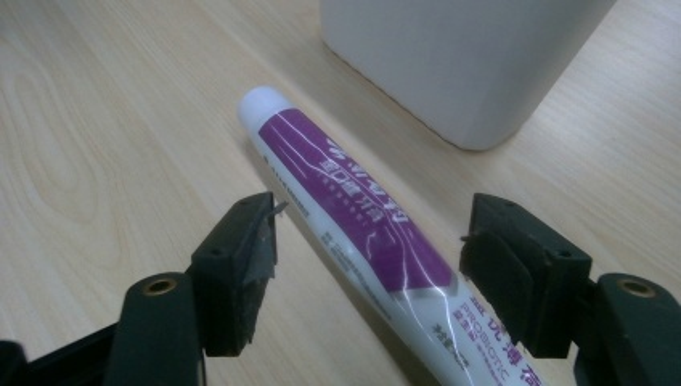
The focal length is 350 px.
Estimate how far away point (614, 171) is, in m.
0.198
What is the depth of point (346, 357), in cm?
14.3
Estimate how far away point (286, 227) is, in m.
0.171
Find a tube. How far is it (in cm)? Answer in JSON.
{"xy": [354, 217], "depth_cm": 14.9}
